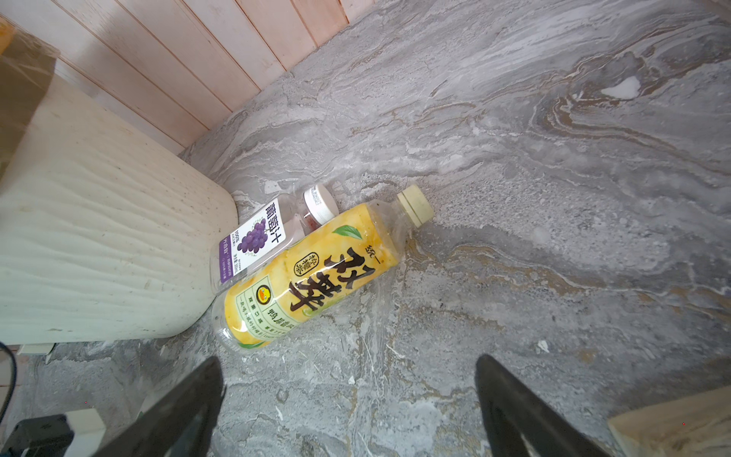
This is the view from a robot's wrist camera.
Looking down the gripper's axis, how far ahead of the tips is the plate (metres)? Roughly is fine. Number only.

not found

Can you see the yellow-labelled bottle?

yes

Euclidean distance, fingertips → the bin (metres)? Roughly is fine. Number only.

0.25

